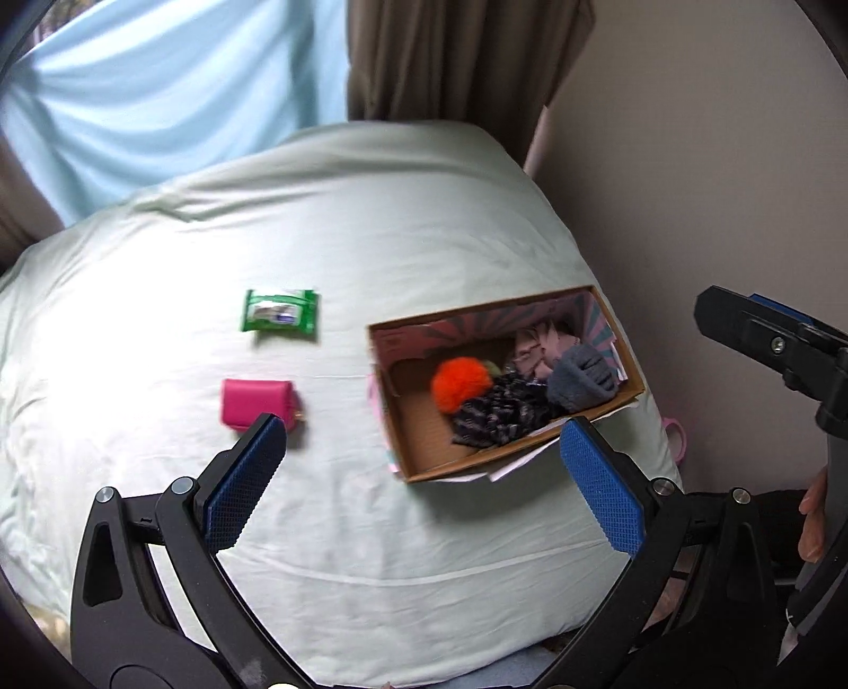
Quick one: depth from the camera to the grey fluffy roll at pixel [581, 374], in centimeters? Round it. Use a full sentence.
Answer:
From the lens, the grey fluffy roll at pixel [581, 374] is about 34 cm away.
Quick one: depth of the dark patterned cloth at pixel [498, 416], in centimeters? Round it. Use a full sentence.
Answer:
From the lens, the dark patterned cloth at pixel [498, 416] is about 34 cm away.
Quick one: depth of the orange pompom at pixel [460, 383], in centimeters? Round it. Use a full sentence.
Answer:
From the lens, the orange pompom at pixel [460, 383] is about 36 cm away.
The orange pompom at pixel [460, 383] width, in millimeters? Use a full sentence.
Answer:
The span of the orange pompom at pixel [460, 383] from edge to edge is 73 mm.
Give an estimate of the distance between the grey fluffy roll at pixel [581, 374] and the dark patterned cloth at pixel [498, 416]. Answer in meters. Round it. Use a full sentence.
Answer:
The segment joining the grey fluffy roll at pixel [581, 374] and the dark patterned cloth at pixel [498, 416] has a length of 0.11 m.
